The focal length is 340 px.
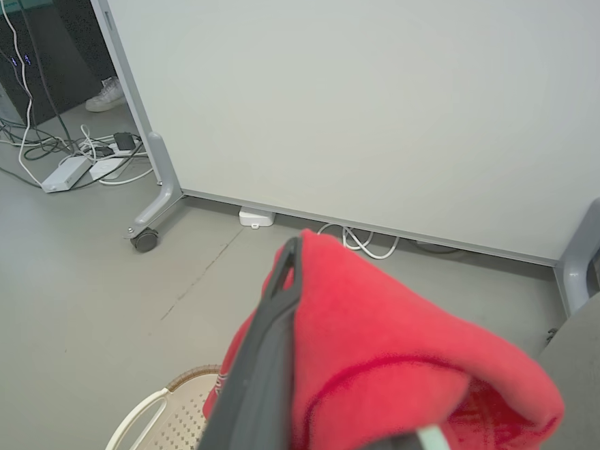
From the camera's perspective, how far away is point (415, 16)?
0.48 meters

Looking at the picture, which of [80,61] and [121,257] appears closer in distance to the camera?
[121,257]

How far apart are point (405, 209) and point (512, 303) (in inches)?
11.36

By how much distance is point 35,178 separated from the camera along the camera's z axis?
46.78 inches

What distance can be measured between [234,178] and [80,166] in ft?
2.39

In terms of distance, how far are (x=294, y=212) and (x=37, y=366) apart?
60.5 cm

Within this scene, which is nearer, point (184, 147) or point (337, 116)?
point (337, 116)

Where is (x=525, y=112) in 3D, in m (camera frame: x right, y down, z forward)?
(0.349, -0.176, 0.499)

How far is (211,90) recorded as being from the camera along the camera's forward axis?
698 mm

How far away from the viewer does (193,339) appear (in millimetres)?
653

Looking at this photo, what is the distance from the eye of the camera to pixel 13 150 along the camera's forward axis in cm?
140.9

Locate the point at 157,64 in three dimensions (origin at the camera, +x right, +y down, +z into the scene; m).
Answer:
(-0.298, -0.337, 0.707)

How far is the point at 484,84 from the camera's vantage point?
497 mm

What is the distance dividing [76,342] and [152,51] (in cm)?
61.1

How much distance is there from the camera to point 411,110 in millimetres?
565

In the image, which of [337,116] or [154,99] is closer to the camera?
[337,116]

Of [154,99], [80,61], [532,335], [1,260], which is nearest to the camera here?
[532,335]

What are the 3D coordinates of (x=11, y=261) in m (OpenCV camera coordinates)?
(-0.756, 0.095, 0.874)

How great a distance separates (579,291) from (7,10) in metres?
2.12

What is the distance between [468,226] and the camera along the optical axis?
0.66 meters

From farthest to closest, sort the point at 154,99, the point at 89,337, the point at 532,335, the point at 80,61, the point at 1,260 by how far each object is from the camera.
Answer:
the point at 80,61, the point at 1,260, the point at 154,99, the point at 89,337, the point at 532,335

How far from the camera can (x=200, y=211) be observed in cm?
96.8

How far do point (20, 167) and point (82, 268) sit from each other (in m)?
0.76
